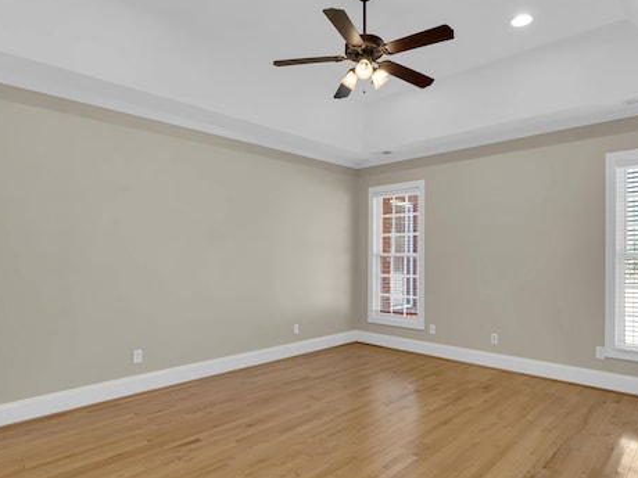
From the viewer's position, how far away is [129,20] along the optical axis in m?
3.65

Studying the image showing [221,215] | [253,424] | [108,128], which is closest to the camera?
[253,424]

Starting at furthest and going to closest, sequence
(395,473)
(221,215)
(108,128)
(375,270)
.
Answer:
(375,270), (221,215), (108,128), (395,473)

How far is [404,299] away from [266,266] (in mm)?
2201

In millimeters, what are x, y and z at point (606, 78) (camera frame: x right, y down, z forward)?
(2727, -1520, 3906)

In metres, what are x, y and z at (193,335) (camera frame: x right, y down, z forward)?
(-1.40, 1.09, 4.58)

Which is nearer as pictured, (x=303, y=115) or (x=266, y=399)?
(x=266, y=399)

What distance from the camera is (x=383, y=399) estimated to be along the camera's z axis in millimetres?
3919

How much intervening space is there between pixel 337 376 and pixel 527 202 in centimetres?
306

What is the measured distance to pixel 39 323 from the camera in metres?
3.55

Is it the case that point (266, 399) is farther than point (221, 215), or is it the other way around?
point (221, 215)

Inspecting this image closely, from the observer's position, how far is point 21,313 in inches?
136

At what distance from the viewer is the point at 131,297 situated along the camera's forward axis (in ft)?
13.5

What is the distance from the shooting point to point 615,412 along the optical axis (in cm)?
360

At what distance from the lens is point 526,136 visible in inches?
194

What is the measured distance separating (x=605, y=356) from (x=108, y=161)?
17.8ft

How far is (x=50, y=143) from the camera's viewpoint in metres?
3.67

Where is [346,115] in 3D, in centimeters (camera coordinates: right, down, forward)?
(37, -167, 564)

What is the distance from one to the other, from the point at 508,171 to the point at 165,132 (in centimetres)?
404

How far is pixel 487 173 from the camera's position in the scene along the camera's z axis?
5256 millimetres

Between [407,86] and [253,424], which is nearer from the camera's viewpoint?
[253,424]

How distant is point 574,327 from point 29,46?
576cm

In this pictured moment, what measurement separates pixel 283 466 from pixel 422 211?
162 inches
